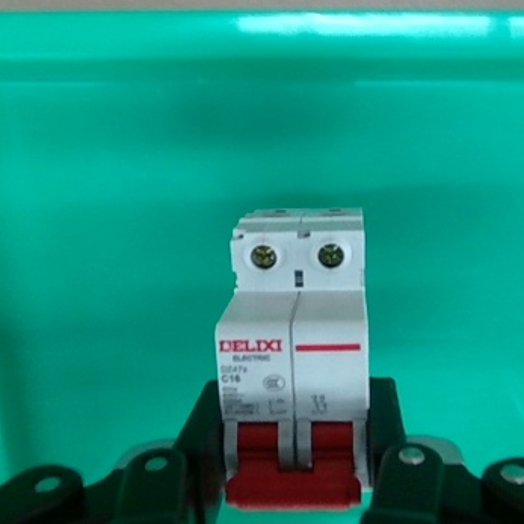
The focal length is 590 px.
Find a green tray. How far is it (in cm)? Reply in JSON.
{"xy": [334, 30], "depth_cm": 18.2}
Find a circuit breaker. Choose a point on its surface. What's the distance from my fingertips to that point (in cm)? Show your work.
Where the fingertips would meet: pixel (298, 410), depth: about 16.4 cm
Circuit breaker: pixel (298, 316), depth: about 14.4 cm
Forward = object depth - fingertip depth = 14.4 - 16.4 = -2.0 cm
Right of the fingertips: about 0.1 cm
Down from the fingertips: about -3.0 cm
Straight-line distance = sqrt(forward^2 + right^2 + down^2) = sqrt((-2.0)^2 + 0.1^2 + (-3.0)^2) = 3.6 cm
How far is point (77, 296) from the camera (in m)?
0.236
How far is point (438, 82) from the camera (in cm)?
21.3
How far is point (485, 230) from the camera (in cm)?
23.0
